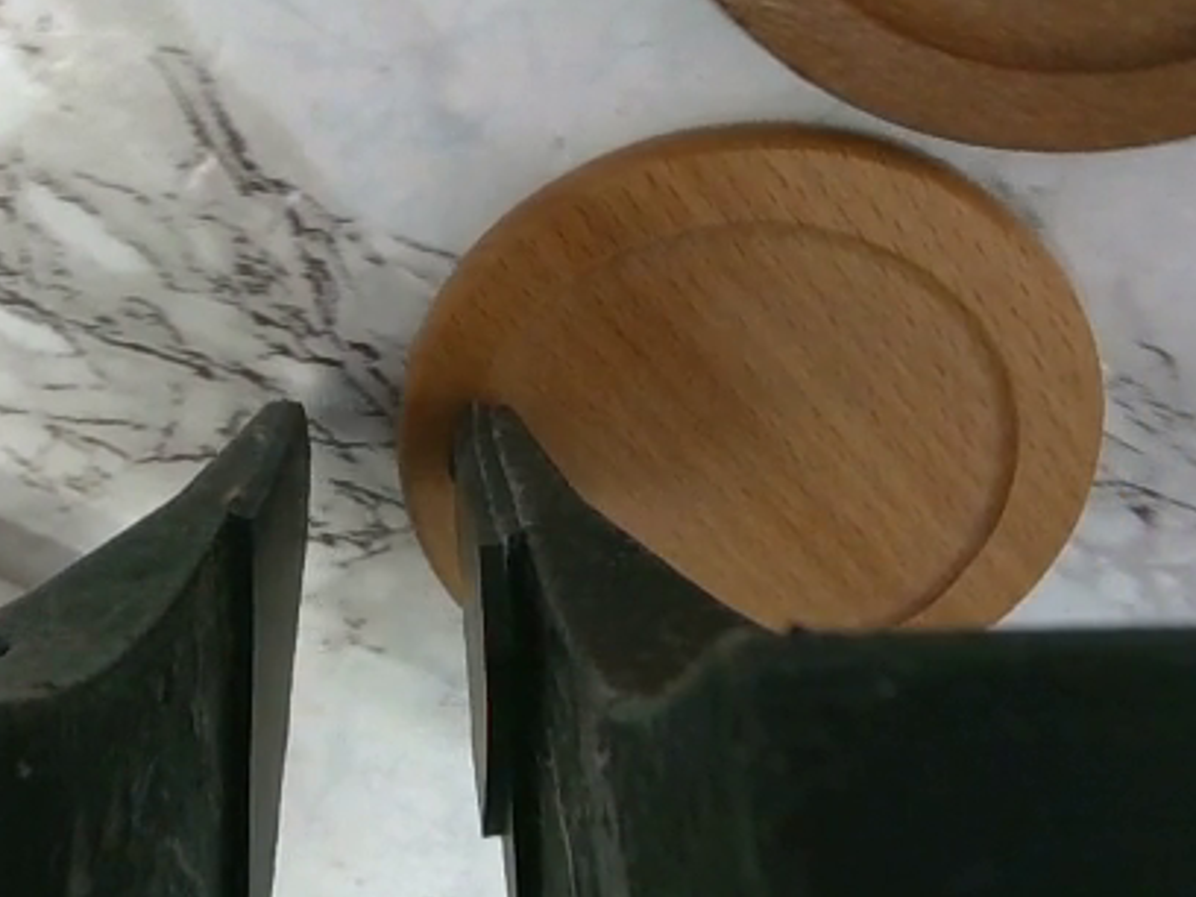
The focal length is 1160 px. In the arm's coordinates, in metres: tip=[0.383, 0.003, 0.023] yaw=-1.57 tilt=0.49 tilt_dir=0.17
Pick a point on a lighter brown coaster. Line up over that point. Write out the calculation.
Lighter brown coaster: at (784, 347)
Going straight down, the gripper lands at: (388, 388)
Error right in the image ~ 0.050 m
Error up in the image ~ 0.011 m
Image right, in the arm's axes = (cos(yaw), sin(yaw)) = (cos(-1.57), sin(-1.57)) = (0.001, -1.000)
Image up, in the arm's axes = (-sin(yaw), cos(yaw)) = (1.000, 0.001)
Move = error right * image right + error up * image up = 0.050 * (0.001, -1.000) + 0.011 * (1.000, 0.001) = (0.011, -0.050) m
New position = tip + move = (0.383, 0.003) + (0.011, -0.050) = (0.394, -0.047) m
Length of the move = sqrt(0.011**2 + (-0.050)**2) = 0.051 m
Lined up before moving (within 0.02 m)? 0.051 >= 0.02, so no
